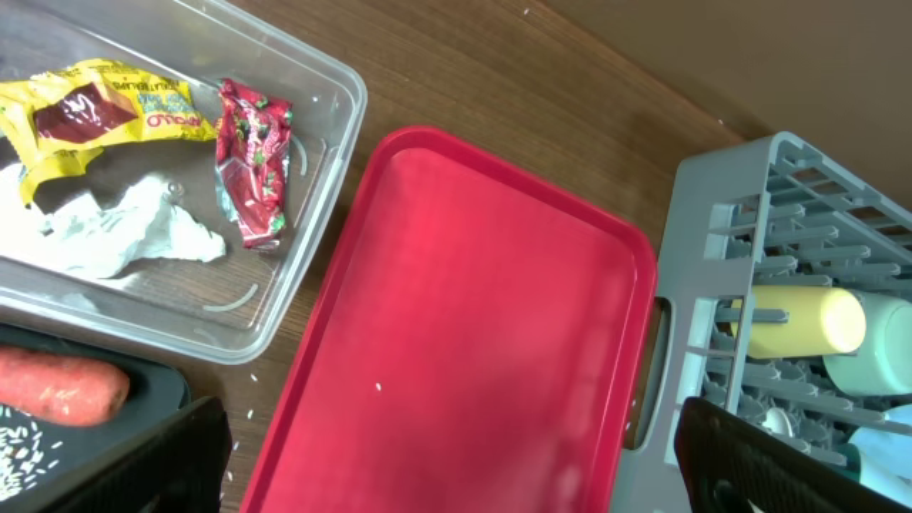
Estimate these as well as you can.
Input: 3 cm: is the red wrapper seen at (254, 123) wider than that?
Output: Yes
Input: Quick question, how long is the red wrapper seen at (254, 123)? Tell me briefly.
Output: I'd put the red wrapper seen at (254, 123) at 10.8 cm.
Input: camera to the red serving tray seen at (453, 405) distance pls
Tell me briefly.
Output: Maybe 38.0 cm.
